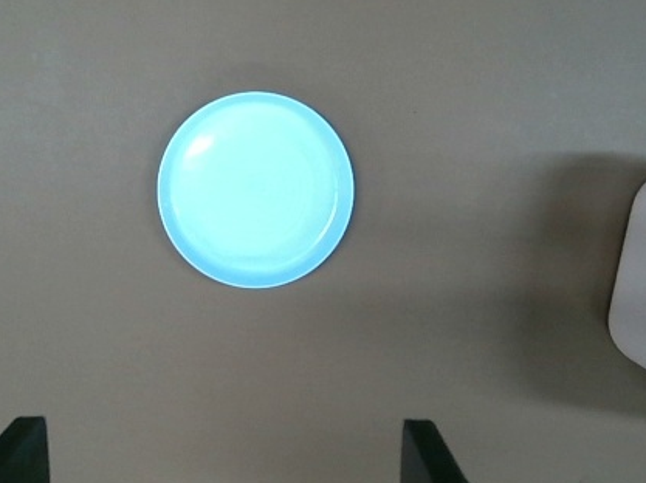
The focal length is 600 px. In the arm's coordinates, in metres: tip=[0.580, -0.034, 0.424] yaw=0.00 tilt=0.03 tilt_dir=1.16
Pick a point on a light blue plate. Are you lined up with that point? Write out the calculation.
Light blue plate: at (254, 180)
Where the gripper would land: (248, 262)
Error right in the picture ≈ 0.009 m
Error up in the picture ≈ 0.080 m
Picture right, in the arm's axes = (cos(yaw), sin(yaw)) = (cos(0.00), sin(0.00)) = (1.000, 0.000)
Picture up, in the arm's axes = (-sin(yaw), cos(yaw)) = (0.000, 1.000)
Move = error right × picture right + error up × picture up = 0.009 × (1.000, 0.000) + 0.080 × (0.000, 1.000) = (0.009, 0.080) m
New position = tip + move = (0.580, -0.034) + (0.009, 0.080) = (0.589, 0.046) m
Distance to move = √(0.009² + 0.080²) = 0.081 m
Lined up (within 0.02 m)? 0.081 ≥ 0.02, so no
